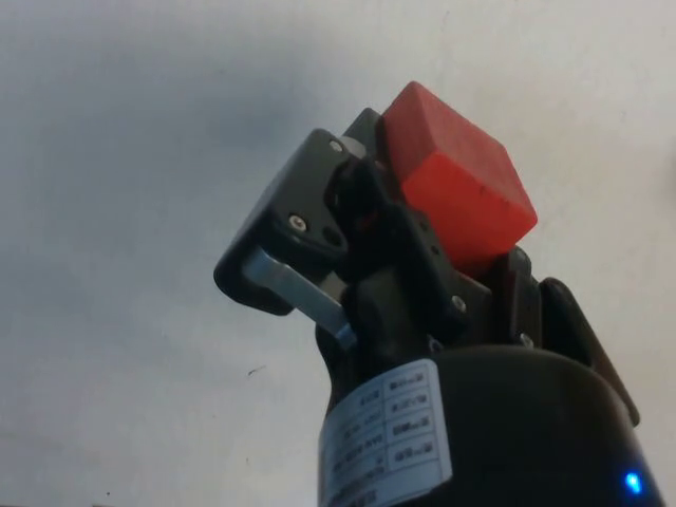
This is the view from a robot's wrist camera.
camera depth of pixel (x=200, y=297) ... 17.3 in
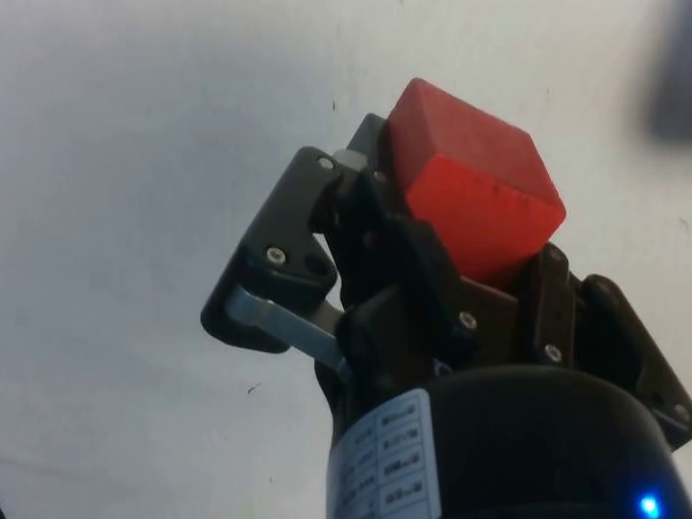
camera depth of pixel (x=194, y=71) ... 15.6 in
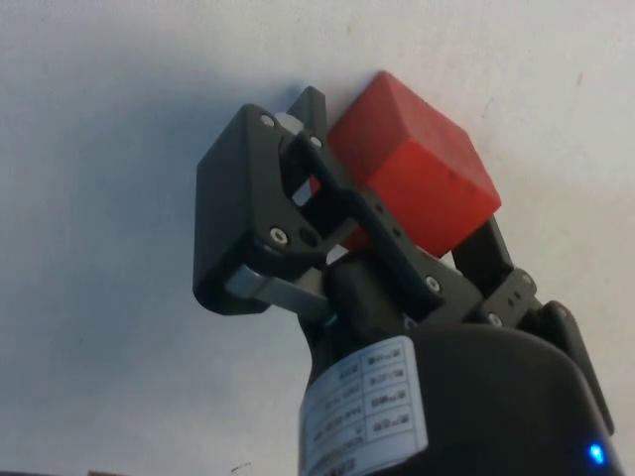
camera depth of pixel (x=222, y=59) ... 8.9 in
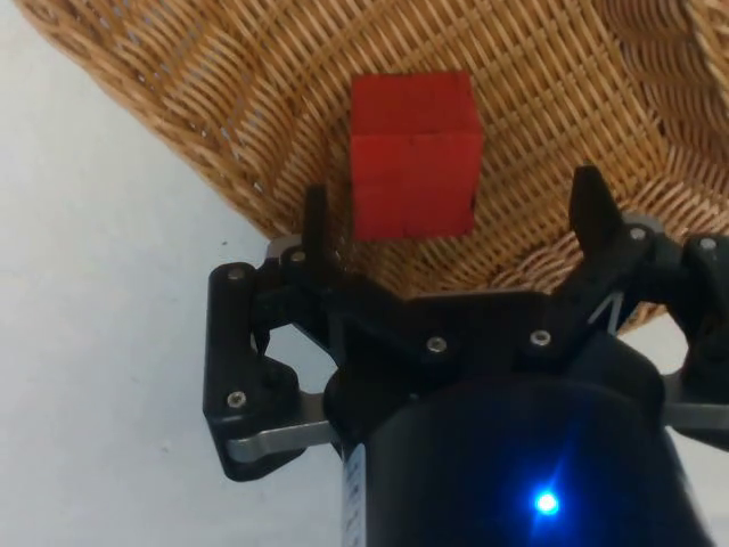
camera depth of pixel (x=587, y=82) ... 12.3 in
